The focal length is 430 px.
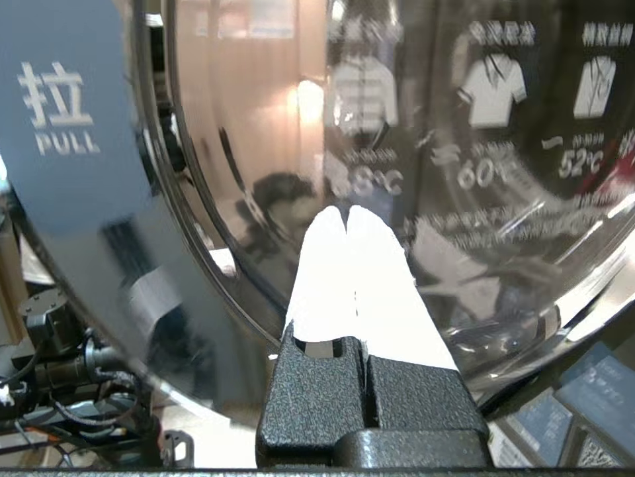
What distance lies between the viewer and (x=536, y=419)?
23.81 inches

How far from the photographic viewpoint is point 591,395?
20.31 inches

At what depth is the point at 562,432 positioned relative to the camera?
0.565 meters

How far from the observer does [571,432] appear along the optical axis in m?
0.552

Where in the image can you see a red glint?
[632, 166]
